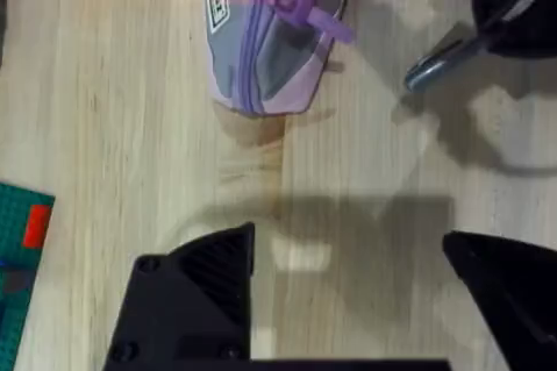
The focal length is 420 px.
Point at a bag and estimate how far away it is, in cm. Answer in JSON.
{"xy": [270, 35], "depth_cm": 22.9}
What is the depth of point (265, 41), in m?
0.23
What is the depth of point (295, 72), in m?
0.27
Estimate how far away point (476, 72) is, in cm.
28.3
